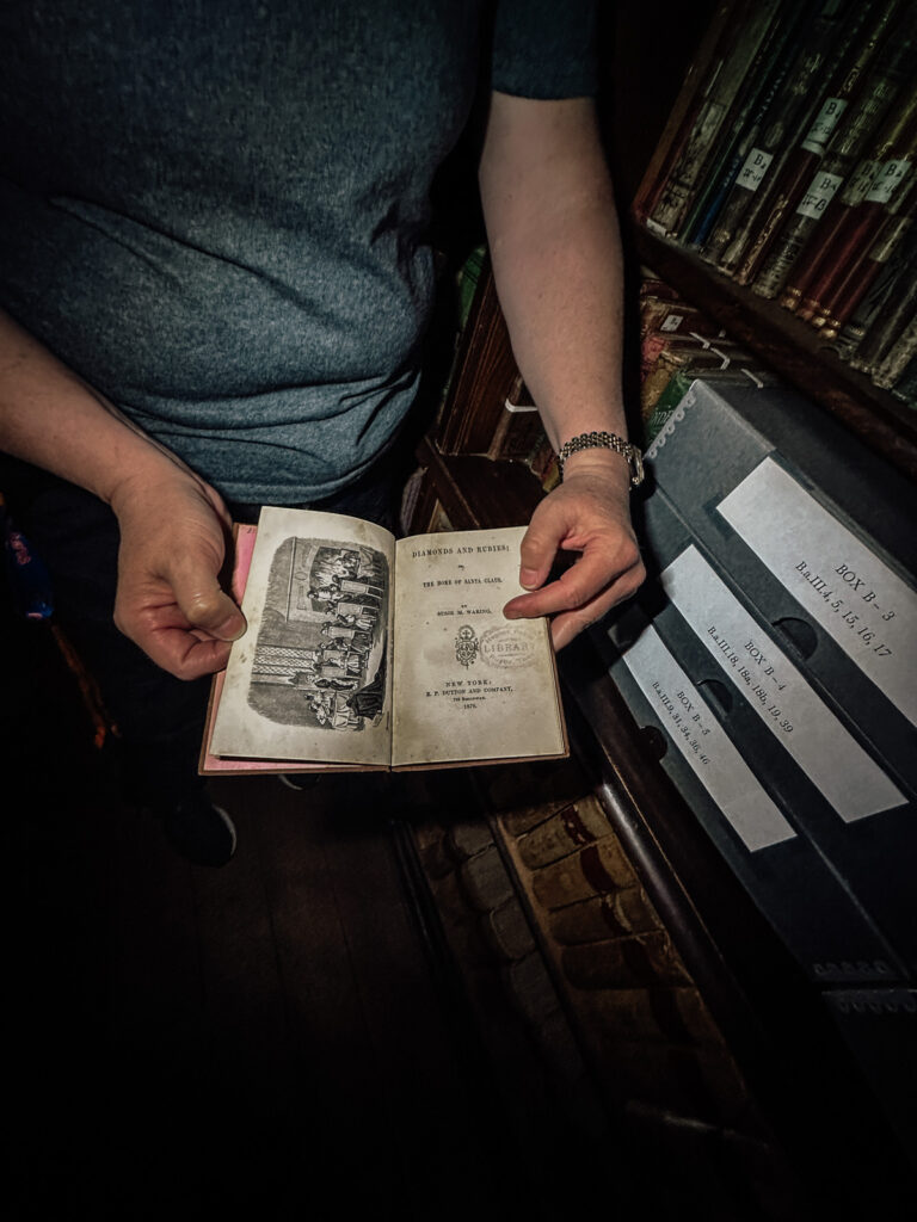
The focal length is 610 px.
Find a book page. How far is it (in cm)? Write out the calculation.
Position in the image: (311, 645)
Opposite edges: (296, 759), (330, 514)
Size in pixels = √((330 - 296)² + (759 - 514)²) = 247 px
True size ≈ 14.9 cm
Depth = focal length · true size / size in pixels = 610 · 14.9 / 247 = 36.8 cm
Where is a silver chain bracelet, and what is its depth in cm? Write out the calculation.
Position in the image: (604, 445)
Opposite edges: (564, 443), (642, 460)
Size in pixels = √((642 - 564)² + (460 - 443)²) = 80 px
True size ≈ 5.1 cm
Depth = focal length · true size / size in pixels = 610 · 5.1 / 80 = 38.9 cm
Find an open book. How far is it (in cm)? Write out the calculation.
Position in the image: (380, 652)
Opposite edges: (234, 645), (553, 662)
Size in pixels = √((553 - 234)² + (662 - 645)²) = 319 px
True size ≈ 19.5 cm
Depth = focal length · true size / size in pixels = 610 · 19.5 / 319 = 37.3 cm
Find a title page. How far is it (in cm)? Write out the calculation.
Position in the image: (468, 654)
Opposite edges: (449, 535), (486, 757)
Size in pixels = √((486 - 449)² + (757 - 535)²) = 225 px
True size ≈ 14.1 cm
Depth = focal length · true size / size in pixels = 610 · 14.1 / 225 = 38.2 cm
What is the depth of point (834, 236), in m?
0.329
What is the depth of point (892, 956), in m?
0.317
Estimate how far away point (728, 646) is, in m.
0.377
